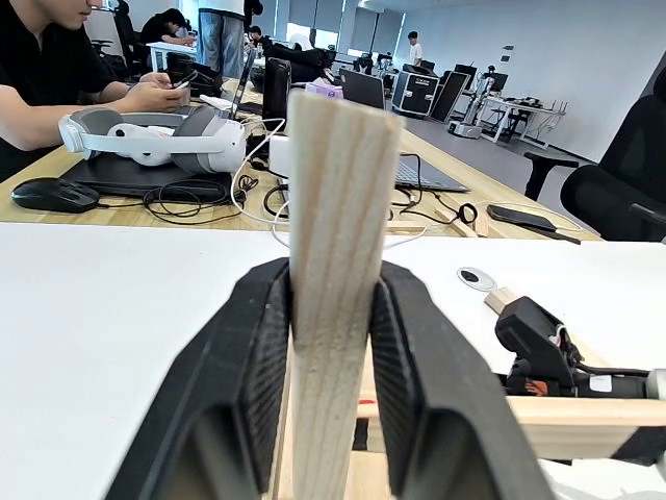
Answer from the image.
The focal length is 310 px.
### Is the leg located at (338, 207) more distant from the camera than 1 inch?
yep

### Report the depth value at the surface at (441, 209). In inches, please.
around 26.5 inches

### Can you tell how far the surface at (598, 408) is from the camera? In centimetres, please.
around 16.4 centimetres

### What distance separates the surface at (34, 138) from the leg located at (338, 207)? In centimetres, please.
around 74.4 centimetres

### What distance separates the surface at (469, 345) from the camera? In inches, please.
around 2.4 inches

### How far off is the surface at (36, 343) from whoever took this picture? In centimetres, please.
around 24.5 centimetres

